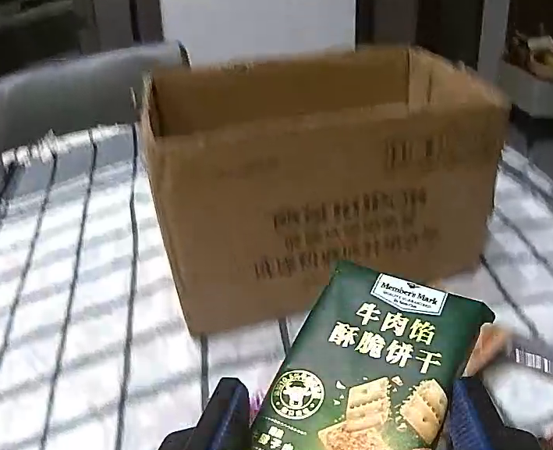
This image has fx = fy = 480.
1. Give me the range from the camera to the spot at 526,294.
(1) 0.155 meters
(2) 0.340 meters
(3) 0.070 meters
(2) 0.340 meters
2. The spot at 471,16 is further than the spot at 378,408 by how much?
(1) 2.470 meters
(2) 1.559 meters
(1) 2.470 meters
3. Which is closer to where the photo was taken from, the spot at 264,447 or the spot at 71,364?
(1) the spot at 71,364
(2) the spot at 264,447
(2) the spot at 264,447
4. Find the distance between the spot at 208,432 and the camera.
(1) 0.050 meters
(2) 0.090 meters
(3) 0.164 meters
(2) 0.090 meters
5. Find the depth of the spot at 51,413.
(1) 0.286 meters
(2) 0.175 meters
(1) 0.286 meters
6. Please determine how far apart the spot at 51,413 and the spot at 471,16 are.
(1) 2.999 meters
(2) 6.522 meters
(1) 2.999 meters
